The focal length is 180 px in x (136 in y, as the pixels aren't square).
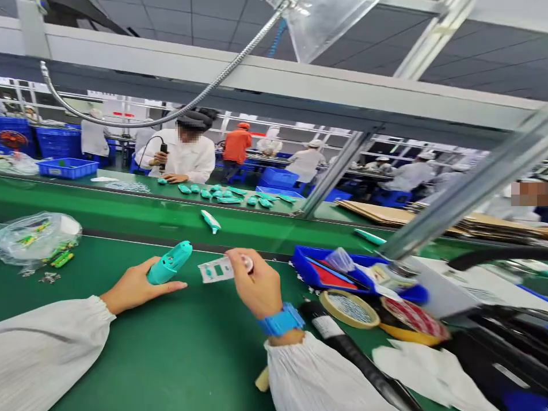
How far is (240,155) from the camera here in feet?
10.98

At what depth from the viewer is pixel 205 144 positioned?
108.3 cm

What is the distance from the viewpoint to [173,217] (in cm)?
100.8

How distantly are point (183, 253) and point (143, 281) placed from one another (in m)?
0.10

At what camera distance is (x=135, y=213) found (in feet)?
3.00

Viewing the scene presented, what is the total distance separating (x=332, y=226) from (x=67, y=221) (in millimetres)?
965

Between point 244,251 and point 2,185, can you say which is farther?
point 2,185

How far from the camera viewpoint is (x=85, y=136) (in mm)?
1995

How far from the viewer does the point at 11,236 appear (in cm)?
17.3

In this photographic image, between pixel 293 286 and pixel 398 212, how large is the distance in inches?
40.52

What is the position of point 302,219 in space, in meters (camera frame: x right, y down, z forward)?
(0.107, 0.081, 0.944)

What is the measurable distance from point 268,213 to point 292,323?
0.67m

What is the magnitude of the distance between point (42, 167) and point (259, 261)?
0.97m

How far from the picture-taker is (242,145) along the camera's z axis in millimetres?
3265

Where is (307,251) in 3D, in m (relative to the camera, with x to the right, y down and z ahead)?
(0.070, 0.148, 0.529)

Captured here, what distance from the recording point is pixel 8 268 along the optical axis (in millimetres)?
153

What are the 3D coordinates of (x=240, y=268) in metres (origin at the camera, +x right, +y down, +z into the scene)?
(-0.044, 0.122, 0.273)

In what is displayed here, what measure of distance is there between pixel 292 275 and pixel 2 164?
126.5cm

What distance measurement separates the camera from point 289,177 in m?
3.62
